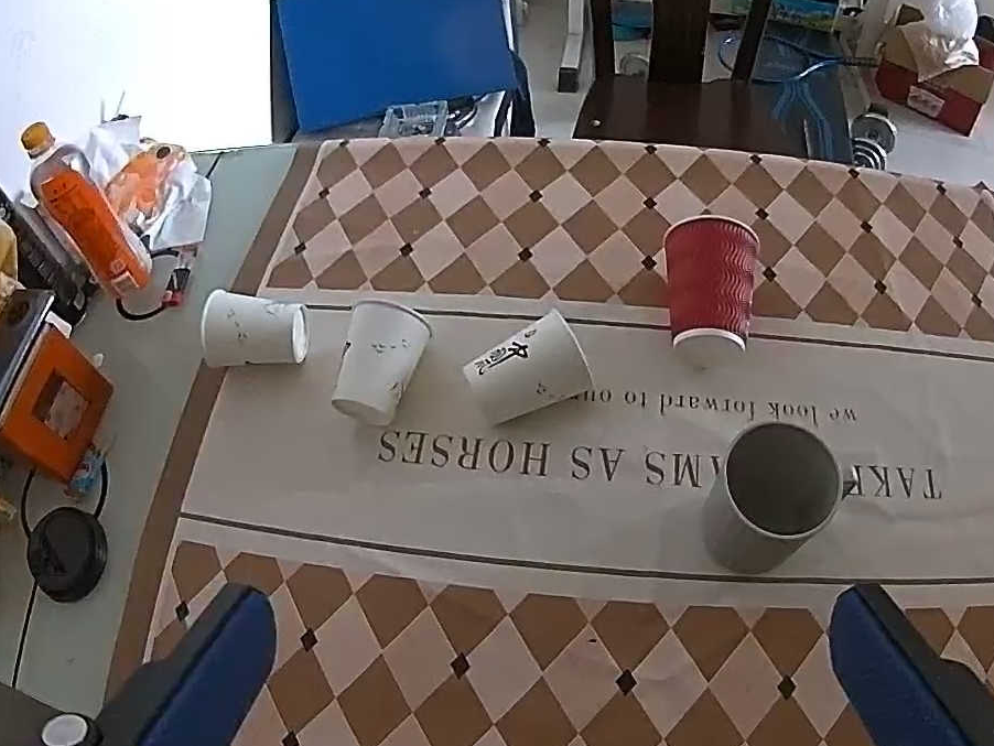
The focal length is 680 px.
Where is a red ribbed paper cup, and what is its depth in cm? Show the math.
Position in the image: (710, 291)
Endpoints: (667, 289), (755, 286)
Size in pixels = sqrt((755 - 667)**2 + (289 - 286)**2) = 88 px
Physical size ~ 7.8 cm
Depth = focal length * physical size / size in pixels = 680 * 7.8 / 88 = 60.3 cm
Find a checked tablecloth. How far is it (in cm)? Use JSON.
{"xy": [522, 691], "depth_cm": 45.9}
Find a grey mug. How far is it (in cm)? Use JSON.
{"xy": [770, 498], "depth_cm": 49.2}
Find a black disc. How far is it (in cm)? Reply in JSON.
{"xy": [67, 553], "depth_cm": 49.0}
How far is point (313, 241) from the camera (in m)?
0.693
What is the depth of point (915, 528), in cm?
50.6
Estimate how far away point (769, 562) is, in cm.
47.2
